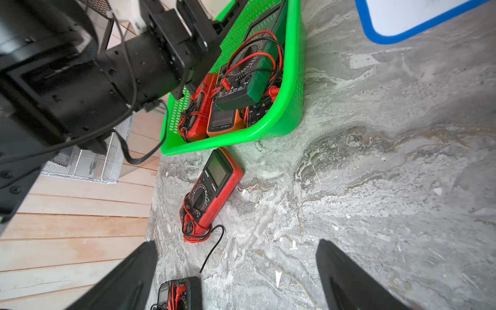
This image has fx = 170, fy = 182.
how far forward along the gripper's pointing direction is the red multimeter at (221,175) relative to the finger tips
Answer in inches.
approx. 8.8 inches

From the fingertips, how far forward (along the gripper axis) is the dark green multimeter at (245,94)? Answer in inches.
approx. 6.5 inches

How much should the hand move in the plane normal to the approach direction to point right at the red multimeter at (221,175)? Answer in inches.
1.4 inches left and 3.9 inches down

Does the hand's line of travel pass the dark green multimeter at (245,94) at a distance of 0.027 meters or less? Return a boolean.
false

